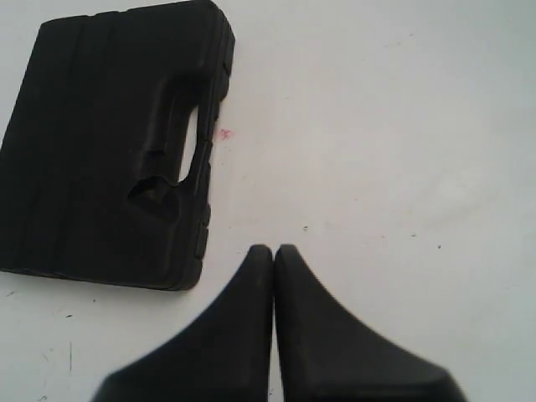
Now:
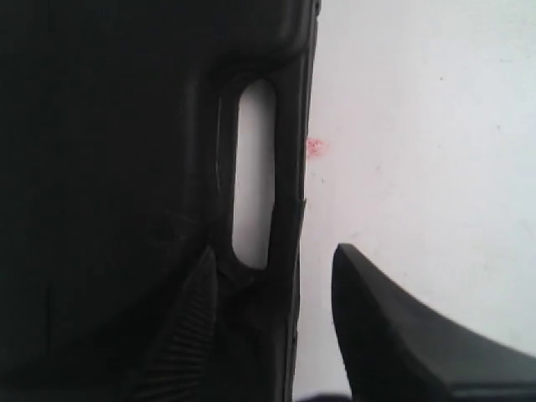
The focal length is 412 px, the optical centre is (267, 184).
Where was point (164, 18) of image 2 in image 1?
[153, 62]
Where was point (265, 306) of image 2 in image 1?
[182, 187]
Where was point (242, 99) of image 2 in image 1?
[191, 115]
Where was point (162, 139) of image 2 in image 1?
[144, 108]
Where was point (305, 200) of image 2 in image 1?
[218, 157]
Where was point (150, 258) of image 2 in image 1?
[128, 159]
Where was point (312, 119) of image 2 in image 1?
[227, 120]
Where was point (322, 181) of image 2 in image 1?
[229, 150]
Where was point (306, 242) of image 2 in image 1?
[218, 182]
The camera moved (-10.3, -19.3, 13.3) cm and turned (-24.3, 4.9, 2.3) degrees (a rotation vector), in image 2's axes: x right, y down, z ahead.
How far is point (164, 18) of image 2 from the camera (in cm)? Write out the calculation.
Match in image 1: (153, 62)
Lens distortion: small
Without the rotation = (153, 62) rotated by (24.3, -4.9, -2.3) degrees = (66, -173)
Shift in y = -173 − 18 = -191 px
Pixels from centre = -173 − 184 = -357 px
Depth = (focal length × move down − pixels from centre × move ahead) ÷ shift = (412 × (-19.3) − (-357) × 13.3) ÷ (-191) = (-7951.6 − (-4748.1)) ÷ (-191) = -3203.5 ÷ (-191) = 16.8 cm
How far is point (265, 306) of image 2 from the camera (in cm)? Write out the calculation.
Match in image 1: (182, 187)
Lens distortion: small
Without the rotation = (182, 187) rotated by (24.3, -4.9, -2.3) degrees = (131, 4)
Shift in y = 4 − 306 = -302 px
Pixels from centre = 4 − 184 = -180 px
Depth = (focal length × move down − pixels from centre × move ahead) ÷ shift = (412 × (-19.3) − (-180) × 13.3) ÷ (-302) = (-7951.6 − (-2394)) ÷ (-302) = -5557.6 ÷ (-302) = 18.4 cm
